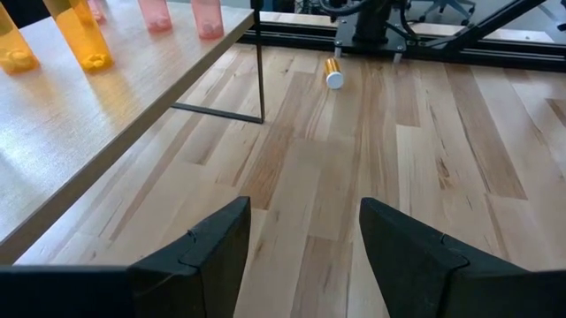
If this image were displayed mirrored, would the orange medicine bottle at (80, 21) show up on the left or right half?
A. right
B. left
A
For which would a laser rangefinder at the camera measure a longer light flight time: the white cap at (334, 79) or the orange medicine bottle at (80, 21)?
A. the white cap
B. the orange medicine bottle
A
Should the operator aim the camera further right or left to push the orange medicine bottle at (80, 21) out of the frame sooner?
A. left
B. right
B
Which would be the incorrect pick if the instruction was 'take the one on the left in this view', the white cap at (334, 79) or the pink medicine bottle at (213, 26)?
A. the white cap
B. the pink medicine bottle
A
If a reach ended at the white cap at (334, 79) instead of the pink medicine bottle at (213, 26), which way must the arm go to fix it, right or left?
A. right
B. left
B
If a ripple spread out evenly in all directions from the camera, which object would it pass first, the pink medicine bottle at (213, 26) or the white cap at (334, 79)?
A. the white cap
B. the pink medicine bottle
B
